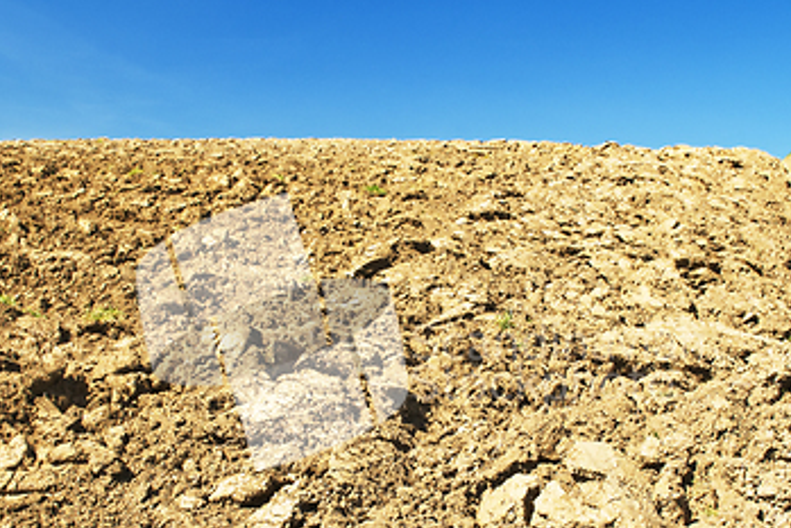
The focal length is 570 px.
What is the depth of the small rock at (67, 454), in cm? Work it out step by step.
Edges: (46, 457), (87, 453)
Actual size: about 37.1 cm
Apparent size = sqrt((87 - 46)^2 + (457 - 453)^2) = 41 px
Distance from the camera = focal length * actual size / apparent size = 570 * 37.1 / 41 = 515.8 cm
